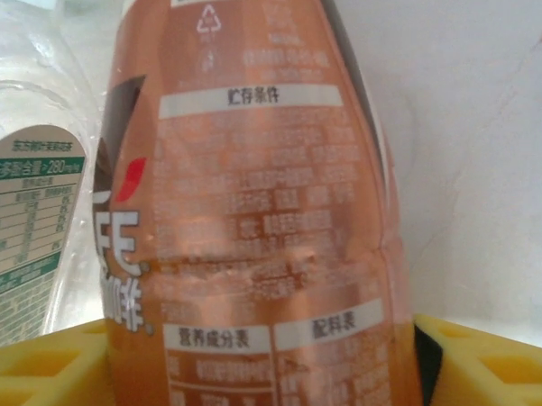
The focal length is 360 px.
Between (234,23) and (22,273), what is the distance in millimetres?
72

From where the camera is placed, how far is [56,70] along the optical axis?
10.1cm

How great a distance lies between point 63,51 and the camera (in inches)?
3.95

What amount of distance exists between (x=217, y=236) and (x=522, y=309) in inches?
3.80

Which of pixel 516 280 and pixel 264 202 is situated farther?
pixel 516 280

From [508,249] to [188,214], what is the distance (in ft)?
0.297

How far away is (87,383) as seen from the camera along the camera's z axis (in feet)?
0.211

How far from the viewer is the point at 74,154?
0.273 feet

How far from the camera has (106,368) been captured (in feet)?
0.228

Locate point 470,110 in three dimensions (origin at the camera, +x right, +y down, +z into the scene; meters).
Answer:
(0.052, -0.024, 0.091)

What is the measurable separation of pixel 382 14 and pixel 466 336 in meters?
0.079

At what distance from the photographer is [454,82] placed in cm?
9.0

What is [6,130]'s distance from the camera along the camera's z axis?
106 mm

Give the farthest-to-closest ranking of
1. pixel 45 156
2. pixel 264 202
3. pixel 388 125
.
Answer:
pixel 388 125, pixel 45 156, pixel 264 202

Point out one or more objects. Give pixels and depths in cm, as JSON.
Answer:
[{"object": "brown-labelled bottle", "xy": [263, 212], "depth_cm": 4.8}]

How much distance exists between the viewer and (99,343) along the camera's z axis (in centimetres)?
7.3

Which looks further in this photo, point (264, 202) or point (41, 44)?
point (41, 44)

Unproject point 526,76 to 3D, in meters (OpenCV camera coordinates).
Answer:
(0.064, -0.032, 0.088)
